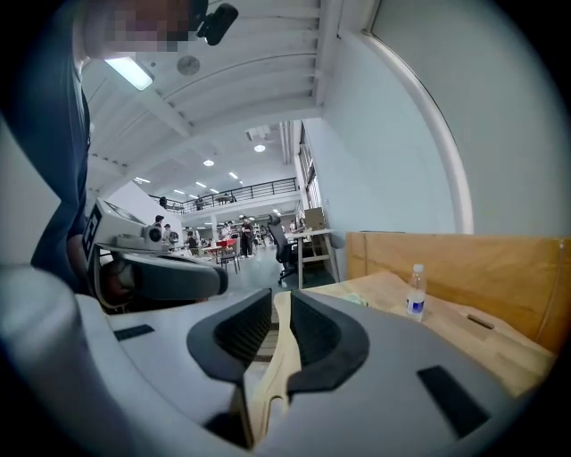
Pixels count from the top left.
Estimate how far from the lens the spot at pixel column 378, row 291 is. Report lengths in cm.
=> approx. 60.5 cm
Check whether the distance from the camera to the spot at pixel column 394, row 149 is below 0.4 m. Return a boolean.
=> false
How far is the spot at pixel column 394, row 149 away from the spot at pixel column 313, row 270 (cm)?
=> approx. 237.6 cm
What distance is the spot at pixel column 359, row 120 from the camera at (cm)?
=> approx. 91.1 cm
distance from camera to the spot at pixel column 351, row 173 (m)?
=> approx. 1.347 m
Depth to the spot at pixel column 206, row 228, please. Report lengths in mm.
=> approx. 4693 mm
